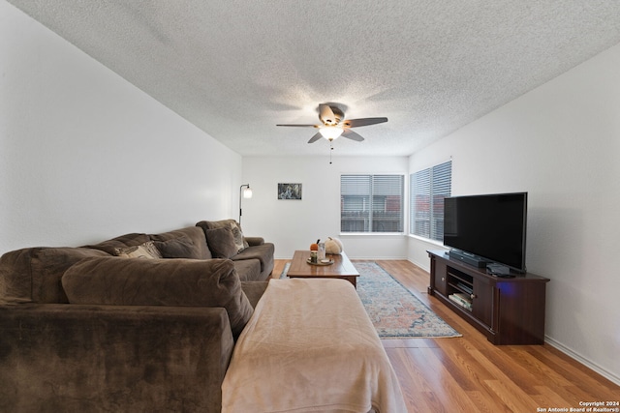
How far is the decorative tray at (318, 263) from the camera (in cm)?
309.2
